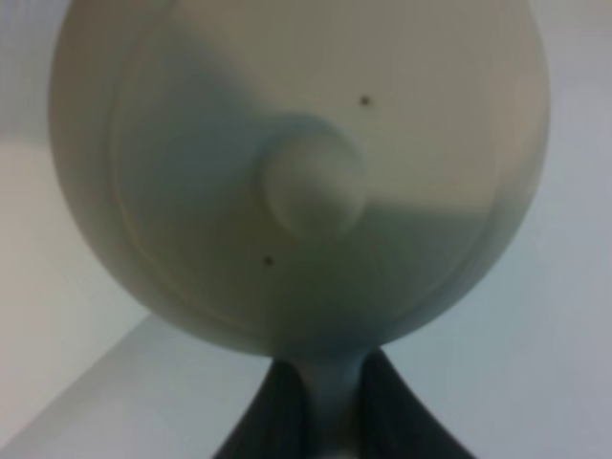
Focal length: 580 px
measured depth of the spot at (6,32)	0.155 m
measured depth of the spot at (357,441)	0.109 m
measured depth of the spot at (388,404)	0.093 m
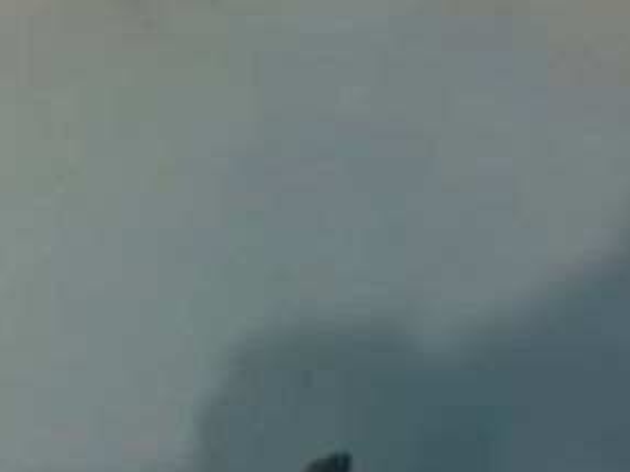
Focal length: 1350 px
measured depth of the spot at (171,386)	0.191 m
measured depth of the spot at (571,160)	0.199 m
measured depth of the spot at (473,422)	0.199 m
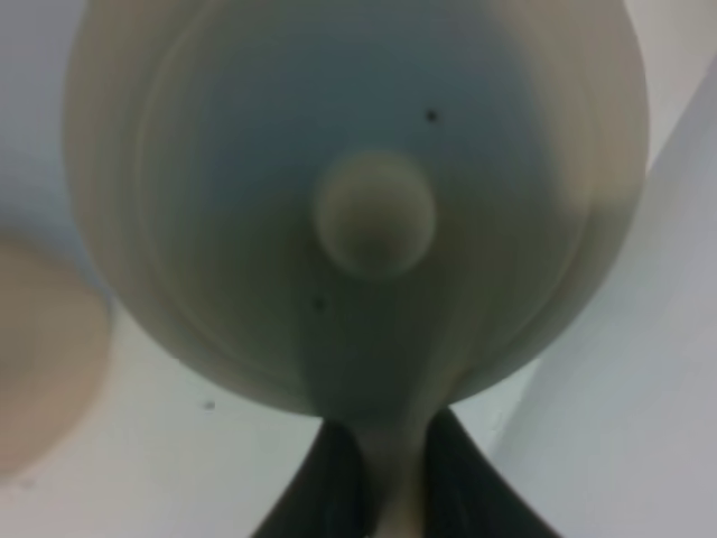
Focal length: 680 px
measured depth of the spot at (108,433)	0.247 m
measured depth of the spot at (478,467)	0.096 m
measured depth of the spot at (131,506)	0.270 m
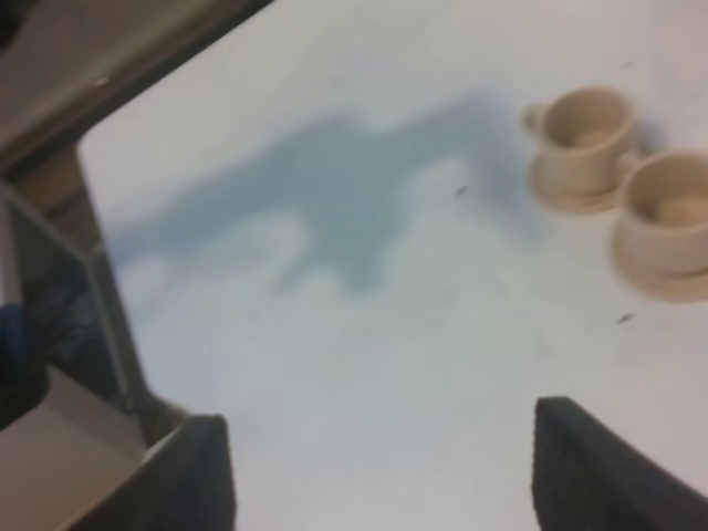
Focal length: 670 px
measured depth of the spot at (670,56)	0.439 m
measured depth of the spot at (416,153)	0.475 m
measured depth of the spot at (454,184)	0.444 m
